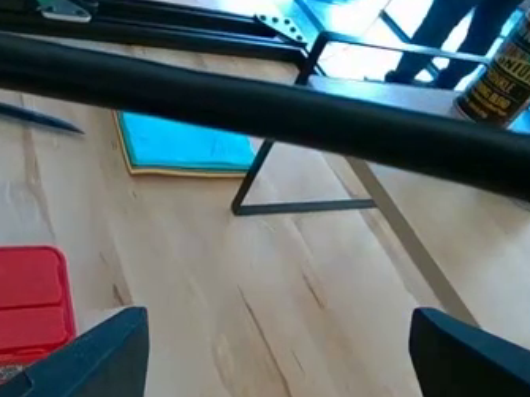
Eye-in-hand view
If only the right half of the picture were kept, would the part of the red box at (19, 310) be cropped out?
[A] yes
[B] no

A

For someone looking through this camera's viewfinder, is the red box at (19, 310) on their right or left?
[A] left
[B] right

A

